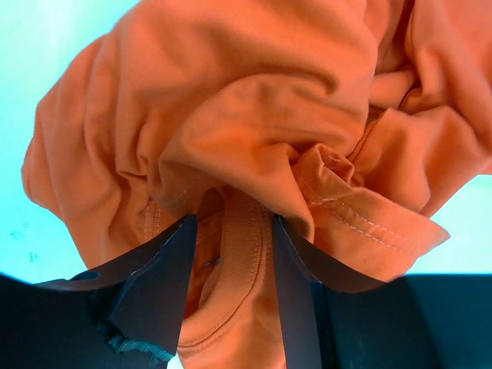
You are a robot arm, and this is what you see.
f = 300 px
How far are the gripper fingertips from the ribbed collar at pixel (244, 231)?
0.9 centimeters
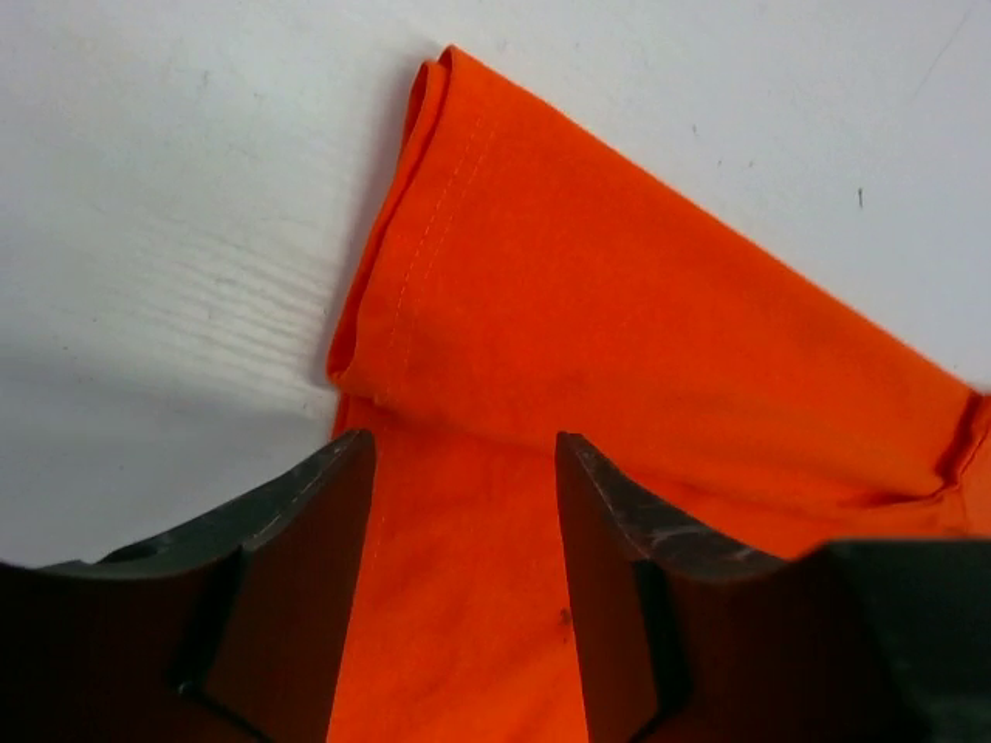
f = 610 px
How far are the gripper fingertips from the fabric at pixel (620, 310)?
10.0 centimeters
